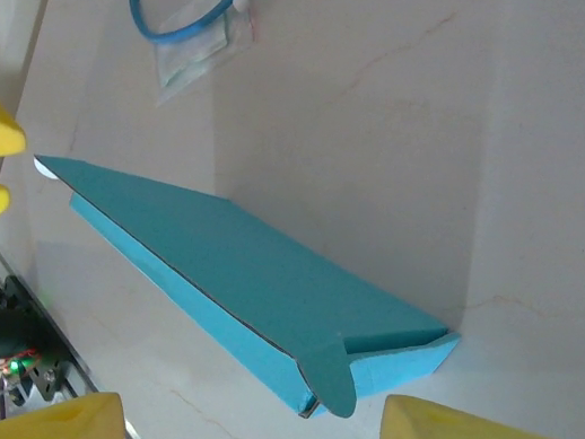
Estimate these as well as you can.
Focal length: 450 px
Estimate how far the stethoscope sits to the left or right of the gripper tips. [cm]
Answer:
Just about 6.1 cm left.
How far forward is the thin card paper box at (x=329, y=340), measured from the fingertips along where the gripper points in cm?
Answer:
It's 5.4 cm.
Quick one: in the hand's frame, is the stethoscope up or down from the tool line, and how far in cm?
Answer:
Shift 7.3 cm up to line up.
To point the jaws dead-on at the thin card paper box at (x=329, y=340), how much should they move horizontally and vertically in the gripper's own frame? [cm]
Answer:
Go 2.6 cm right and 2.2 cm down.
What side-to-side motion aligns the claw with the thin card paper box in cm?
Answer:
Approximately 2.6 cm right.
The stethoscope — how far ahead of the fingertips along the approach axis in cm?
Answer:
It's 37.7 cm.
